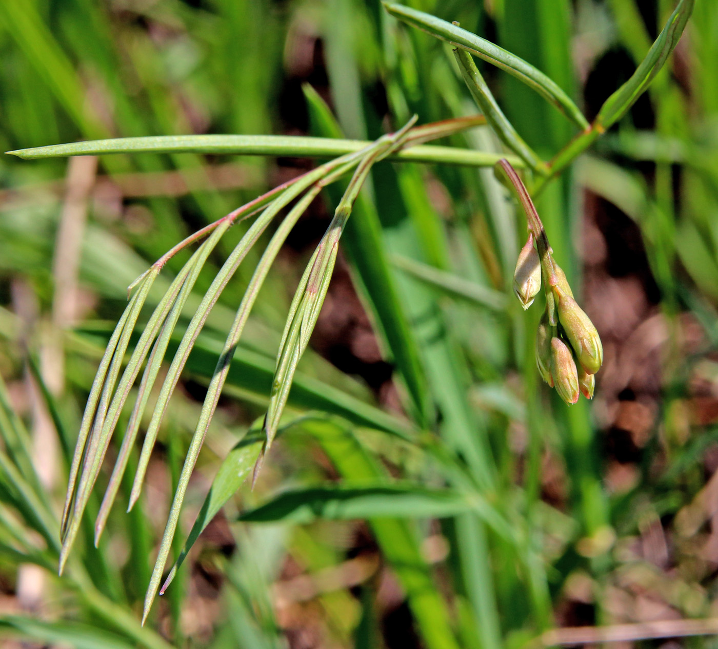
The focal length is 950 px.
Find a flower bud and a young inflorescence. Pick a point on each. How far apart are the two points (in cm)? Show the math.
Flower bud: pixel (579, 332), depth ≈ 10.2 cm
Young inflorescence: pixel (561, 310), depth ≈ 10.3 cm
Offset in the image plane ≈ 0.3 cm
Depth offset = 10.3 − 10.2 = 0.1 cm
Straight-line distance = √(offset in the image plane² + depth offset²) = √(0.3² + 0.1²) = 0.3 cm
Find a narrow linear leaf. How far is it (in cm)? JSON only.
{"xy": [258, 147], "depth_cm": 11.1}
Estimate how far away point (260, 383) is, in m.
0.136
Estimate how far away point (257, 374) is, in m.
0.135
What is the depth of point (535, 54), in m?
0.144
